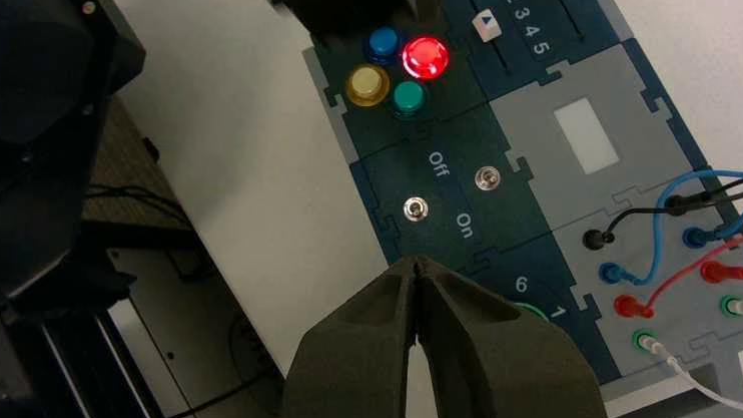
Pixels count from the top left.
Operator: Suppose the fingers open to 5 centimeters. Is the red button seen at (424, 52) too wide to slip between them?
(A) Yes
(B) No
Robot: B
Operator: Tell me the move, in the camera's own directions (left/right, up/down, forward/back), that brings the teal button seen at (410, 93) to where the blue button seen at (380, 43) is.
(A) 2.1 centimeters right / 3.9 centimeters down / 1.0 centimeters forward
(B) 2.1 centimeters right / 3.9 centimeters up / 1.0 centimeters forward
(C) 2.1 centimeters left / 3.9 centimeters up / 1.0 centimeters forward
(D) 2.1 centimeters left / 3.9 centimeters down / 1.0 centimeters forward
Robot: C
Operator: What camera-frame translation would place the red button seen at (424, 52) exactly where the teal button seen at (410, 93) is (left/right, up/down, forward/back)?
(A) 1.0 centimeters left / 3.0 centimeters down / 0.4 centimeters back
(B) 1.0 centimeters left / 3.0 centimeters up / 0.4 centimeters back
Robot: A
